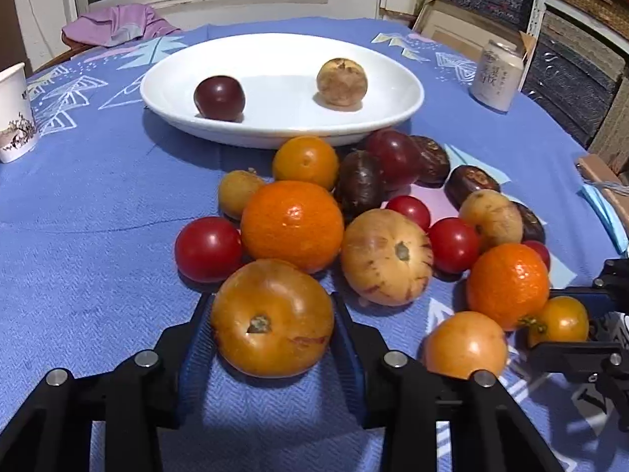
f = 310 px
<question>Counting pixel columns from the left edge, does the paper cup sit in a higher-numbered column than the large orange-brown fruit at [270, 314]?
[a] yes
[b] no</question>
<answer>b</answer>
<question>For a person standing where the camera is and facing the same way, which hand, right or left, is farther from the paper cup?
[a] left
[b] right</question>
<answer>b</answer>
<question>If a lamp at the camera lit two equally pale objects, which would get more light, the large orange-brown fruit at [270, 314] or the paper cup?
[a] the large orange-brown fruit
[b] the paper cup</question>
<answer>a</answer>
